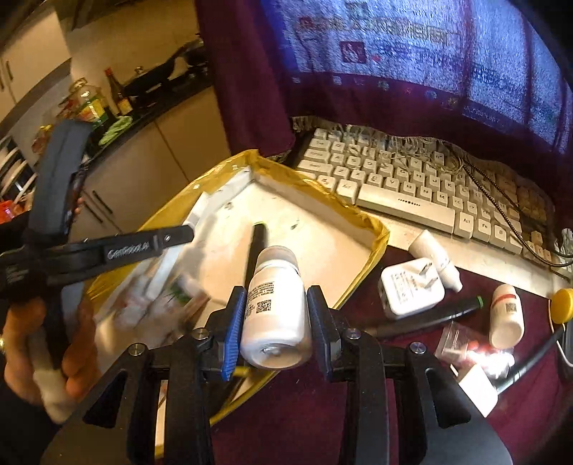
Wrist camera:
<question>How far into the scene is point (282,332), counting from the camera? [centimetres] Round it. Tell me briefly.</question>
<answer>9 cm from the camera.</answer>
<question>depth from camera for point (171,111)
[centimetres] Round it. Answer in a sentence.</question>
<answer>The camera is 72 cm from point (171,111).</answer>
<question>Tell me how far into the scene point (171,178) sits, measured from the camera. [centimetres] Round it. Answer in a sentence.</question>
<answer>The depth is 86 cm.</answer>
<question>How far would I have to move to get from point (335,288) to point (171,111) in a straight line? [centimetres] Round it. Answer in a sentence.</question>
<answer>It comes to 91 cm.</answer>
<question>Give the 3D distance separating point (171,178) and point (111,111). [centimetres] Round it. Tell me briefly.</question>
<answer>About 44 cm, straight-line.</answer>
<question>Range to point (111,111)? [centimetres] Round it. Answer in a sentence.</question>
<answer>I'd say 63 cm.</answer>
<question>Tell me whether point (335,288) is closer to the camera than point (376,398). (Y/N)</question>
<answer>N</answer>
